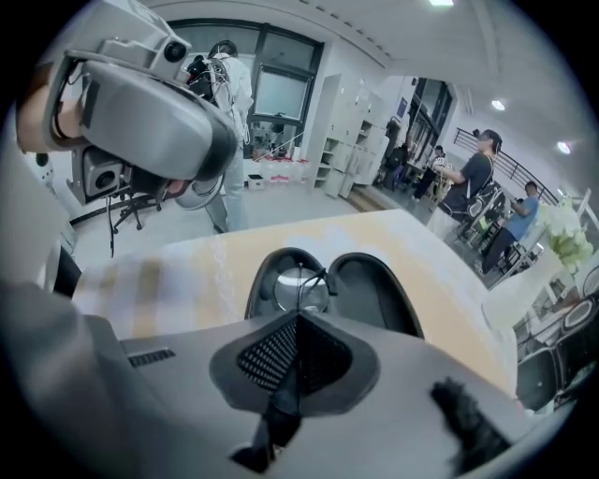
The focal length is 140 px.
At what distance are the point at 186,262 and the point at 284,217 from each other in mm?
1561

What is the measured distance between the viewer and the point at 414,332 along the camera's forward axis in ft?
0.291

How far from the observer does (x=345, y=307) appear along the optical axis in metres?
0.133

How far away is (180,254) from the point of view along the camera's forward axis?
0.482ft

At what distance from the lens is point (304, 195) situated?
7.114ft

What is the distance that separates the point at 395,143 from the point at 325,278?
3.679 m

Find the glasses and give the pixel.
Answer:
[297,292]

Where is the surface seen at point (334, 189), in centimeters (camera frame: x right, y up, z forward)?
(54.6, 86.6, 227.4)

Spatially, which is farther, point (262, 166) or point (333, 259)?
point (262, 166)

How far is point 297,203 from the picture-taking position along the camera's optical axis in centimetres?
196.4

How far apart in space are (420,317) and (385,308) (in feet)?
0.271

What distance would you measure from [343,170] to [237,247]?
2266 millimetres

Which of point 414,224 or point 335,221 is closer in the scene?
point 335,221

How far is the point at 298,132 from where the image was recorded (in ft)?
6.990

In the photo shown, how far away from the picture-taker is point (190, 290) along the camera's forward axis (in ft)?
0.397

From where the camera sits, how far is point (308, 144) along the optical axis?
204.7cm

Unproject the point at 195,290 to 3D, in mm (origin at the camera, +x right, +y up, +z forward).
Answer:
(-113, -53, 123)

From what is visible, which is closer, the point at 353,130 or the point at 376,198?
the point at 353,130
